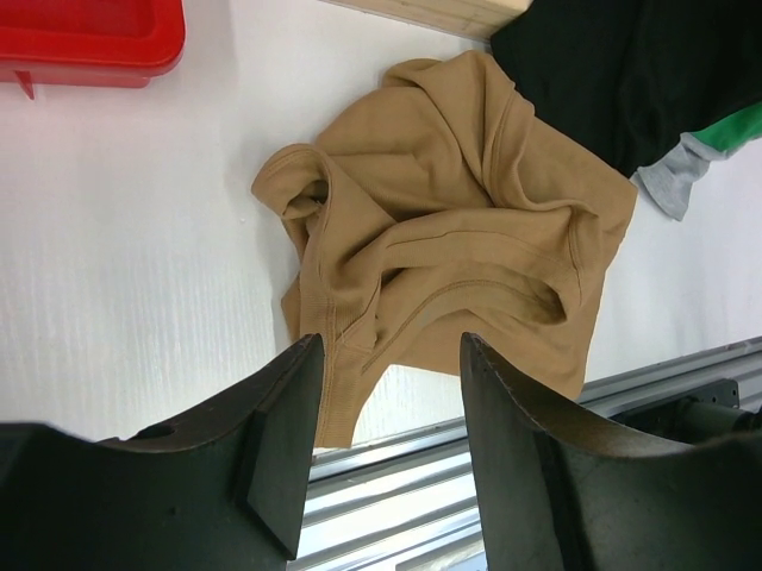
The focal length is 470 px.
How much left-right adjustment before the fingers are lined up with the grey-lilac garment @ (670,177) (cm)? Roughly 27.8 cm to the right.
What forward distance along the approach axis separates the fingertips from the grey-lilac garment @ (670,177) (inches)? 11.8 in forward.
